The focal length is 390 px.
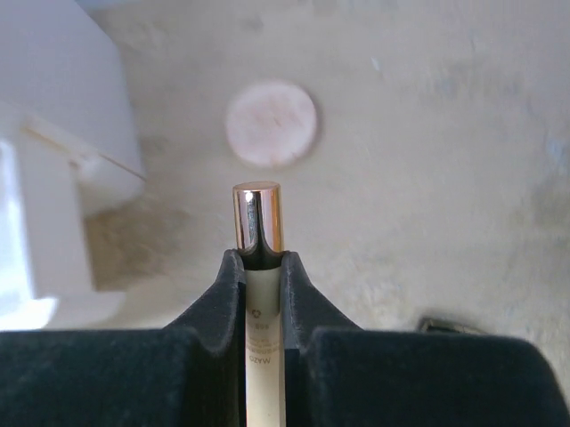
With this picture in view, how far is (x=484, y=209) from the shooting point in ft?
1.095

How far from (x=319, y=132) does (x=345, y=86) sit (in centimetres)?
5.2

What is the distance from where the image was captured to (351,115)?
0.367 metres

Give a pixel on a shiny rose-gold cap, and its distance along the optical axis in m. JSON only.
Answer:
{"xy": [257, 218], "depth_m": 0.128}

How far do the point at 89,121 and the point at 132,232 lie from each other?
0.116m

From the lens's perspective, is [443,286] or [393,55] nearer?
[443,286]

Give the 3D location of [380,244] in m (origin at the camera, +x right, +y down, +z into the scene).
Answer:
(0.083, 0.027, 0.341)

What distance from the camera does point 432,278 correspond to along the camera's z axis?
329 millimetres

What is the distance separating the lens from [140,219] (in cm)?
37.9

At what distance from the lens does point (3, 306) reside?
28.7cm

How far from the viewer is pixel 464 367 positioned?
0.033m

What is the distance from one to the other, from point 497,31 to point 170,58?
32.1 cm

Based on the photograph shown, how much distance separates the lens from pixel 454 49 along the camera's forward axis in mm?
366

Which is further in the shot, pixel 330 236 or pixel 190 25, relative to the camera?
pixel 190 25

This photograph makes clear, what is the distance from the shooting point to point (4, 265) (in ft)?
0.965

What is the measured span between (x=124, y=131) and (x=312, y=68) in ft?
0.638

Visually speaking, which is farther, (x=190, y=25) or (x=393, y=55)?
(x=190, y=25)

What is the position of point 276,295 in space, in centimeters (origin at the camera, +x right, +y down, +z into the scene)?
(-0.2, 2.1, 9.8)
